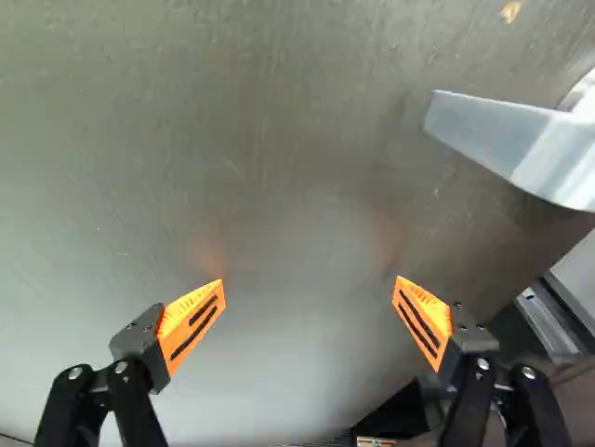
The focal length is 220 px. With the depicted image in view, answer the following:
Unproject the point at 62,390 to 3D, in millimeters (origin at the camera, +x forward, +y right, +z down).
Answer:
(89, -103, 67)

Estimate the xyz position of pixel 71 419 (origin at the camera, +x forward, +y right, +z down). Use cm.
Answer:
(7.8, -8.8, 7.0)

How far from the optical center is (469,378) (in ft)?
0.314

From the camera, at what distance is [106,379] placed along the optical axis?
9.6 cm

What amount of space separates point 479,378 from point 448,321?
0.035 metres

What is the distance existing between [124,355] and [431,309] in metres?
0.163

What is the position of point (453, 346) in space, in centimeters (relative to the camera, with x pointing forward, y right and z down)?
(11.1, 7.5, 5.8)

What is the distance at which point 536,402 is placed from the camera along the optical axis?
0.085m

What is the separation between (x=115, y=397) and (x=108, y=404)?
0.023 metres

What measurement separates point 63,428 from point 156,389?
0.030m

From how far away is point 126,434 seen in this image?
0.243 ft

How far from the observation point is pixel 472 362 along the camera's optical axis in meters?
0.102

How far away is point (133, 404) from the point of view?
8.4cm

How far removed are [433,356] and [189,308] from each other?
14.8 centimetres

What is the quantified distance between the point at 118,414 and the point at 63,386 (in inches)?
1.33

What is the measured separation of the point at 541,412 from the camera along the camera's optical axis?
0.267 ft

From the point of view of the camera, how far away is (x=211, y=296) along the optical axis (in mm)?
163

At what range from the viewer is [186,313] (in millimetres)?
131
